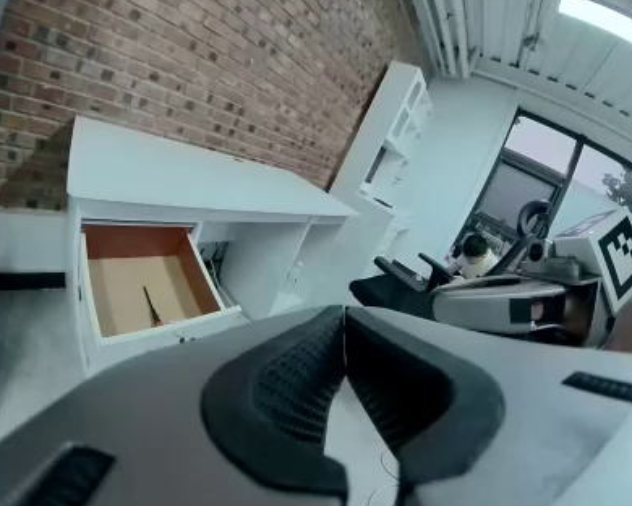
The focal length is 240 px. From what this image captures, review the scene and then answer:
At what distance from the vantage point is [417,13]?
1.478m

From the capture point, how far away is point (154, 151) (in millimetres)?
733

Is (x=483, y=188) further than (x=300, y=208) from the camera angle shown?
Yes

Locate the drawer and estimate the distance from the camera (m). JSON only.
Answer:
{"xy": [151, 279], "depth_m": 0.643}

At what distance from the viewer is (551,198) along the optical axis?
2.136 meters

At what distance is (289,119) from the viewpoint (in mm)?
1363

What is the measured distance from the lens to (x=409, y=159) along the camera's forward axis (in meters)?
2.471

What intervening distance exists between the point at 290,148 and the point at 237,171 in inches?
24.39

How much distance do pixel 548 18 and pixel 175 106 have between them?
2.884 metres

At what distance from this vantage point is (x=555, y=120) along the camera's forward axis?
180.7cm

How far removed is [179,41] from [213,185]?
2.132 ft

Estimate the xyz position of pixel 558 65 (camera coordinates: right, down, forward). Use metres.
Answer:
(2.563, -1.801, 1.335)

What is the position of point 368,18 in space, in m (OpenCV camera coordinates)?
(0.348, -1.652, 1.209)

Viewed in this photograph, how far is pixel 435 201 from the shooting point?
8.558ft

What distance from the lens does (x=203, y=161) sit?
2.997 feet

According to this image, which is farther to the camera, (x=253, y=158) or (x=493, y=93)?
(x=493, y=93)

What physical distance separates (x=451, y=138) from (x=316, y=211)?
94.44 inches
